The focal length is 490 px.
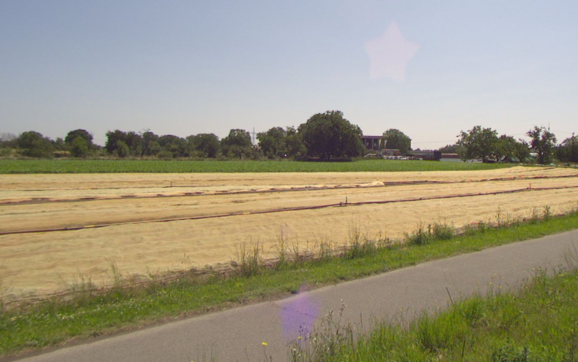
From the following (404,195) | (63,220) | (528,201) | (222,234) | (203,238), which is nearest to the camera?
(203,238)

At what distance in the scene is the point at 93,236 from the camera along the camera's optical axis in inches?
565

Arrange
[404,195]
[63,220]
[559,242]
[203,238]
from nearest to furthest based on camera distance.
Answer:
[559,242]
[203,238]
[63,220]
[404,195]

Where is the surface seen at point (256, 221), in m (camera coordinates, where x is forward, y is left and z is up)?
(17.59, 1.15, -1.37)

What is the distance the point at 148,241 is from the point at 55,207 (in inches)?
389

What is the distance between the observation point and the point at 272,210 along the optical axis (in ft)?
68.1

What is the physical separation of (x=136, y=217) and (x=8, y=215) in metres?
4.66

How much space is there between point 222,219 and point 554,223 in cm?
1079

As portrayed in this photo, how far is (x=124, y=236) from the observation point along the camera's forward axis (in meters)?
13.6

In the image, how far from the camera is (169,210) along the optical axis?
20189 mm

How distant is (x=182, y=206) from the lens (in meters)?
22.2

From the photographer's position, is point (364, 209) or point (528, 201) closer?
point (364, 209)

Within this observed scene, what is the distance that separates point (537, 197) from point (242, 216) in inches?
690

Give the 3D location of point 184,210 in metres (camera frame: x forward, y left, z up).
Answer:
(20.45, 4.25, -1.14)

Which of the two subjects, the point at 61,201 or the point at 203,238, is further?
the point at 61,201

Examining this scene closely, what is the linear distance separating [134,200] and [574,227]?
62.8ft

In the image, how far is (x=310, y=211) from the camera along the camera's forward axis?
2048cm

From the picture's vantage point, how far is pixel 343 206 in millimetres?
22327

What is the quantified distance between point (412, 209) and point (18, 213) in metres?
15.5

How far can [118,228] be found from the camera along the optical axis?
15436 mm

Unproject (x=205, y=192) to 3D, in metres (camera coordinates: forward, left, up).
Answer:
(31.65, 5.25, -0.68)

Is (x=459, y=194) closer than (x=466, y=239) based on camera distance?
No

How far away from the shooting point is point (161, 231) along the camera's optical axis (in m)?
15.5
